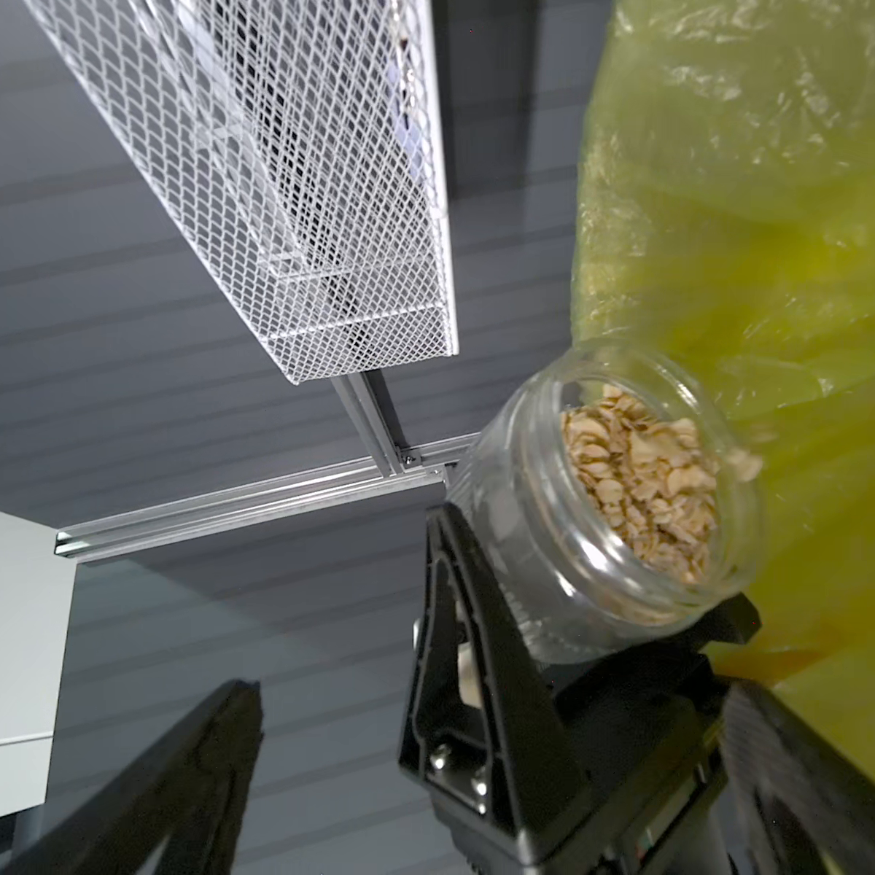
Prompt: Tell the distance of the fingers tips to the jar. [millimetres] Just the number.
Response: 36

